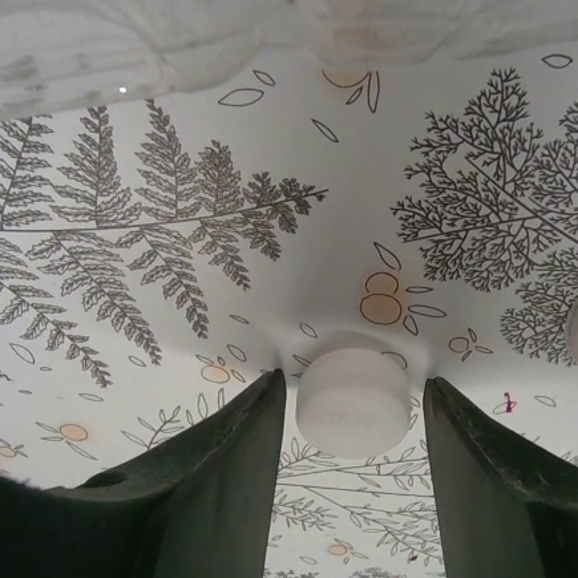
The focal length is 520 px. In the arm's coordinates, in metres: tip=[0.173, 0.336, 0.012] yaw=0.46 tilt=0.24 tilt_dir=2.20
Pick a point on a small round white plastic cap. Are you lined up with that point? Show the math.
Small round white plastic cap: at (354, 405)
Where the gripper would land: (352, 383)
Error right in the picture ≈ 0.001 m
Error up in the picture ≈ 0.003 m
Picture right, in the arm's axes = (cos(yaw), sin(yaw)) = (cos(0.46), sin(0.46)) = (0.896, 0.444)
Picture up, in the arm's axes = (-sin(yaw), cos(yaw)) = (-0.444, 0.896)
Move = error right * picture right + error up * picture up = 0.001 * (0.896, 0.444) + 0.003 * (-0.444, 0.896) = (0.000, 0.003) m
Goal = tip + move = (0.173, 0.336) + (0.000, 0.003) = (0.173, 0.339) m
Distance to move = sqrt(0.000^2 + 0.003^2) = 0.003 m
Lined up (within 0.02 m)? 0.003 < 0.02, so yes
